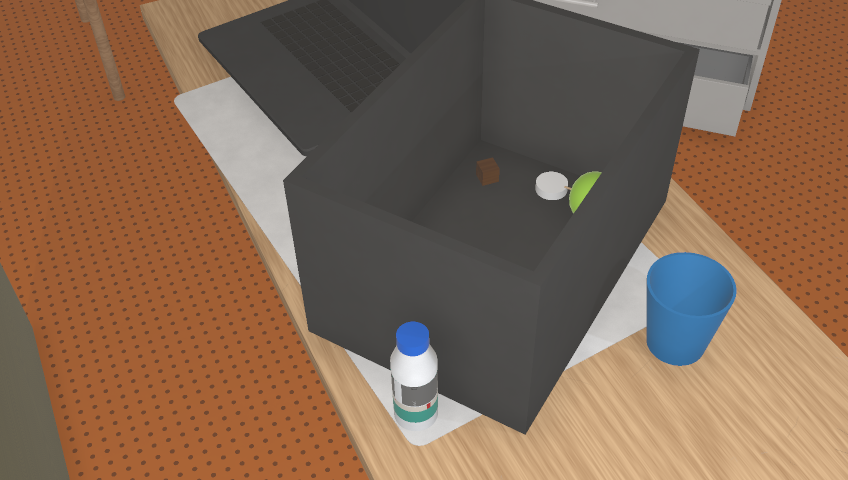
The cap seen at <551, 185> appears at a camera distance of 1166 millimetres.
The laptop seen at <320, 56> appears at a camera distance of 1365 millimetres.
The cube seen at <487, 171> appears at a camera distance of 1171 millimetres.
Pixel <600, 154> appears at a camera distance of 1155 millimetres.
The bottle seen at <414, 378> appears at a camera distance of 883 millimetres.
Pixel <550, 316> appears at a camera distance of 852 millimetres.
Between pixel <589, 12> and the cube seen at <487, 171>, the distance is 1162 millimetres.
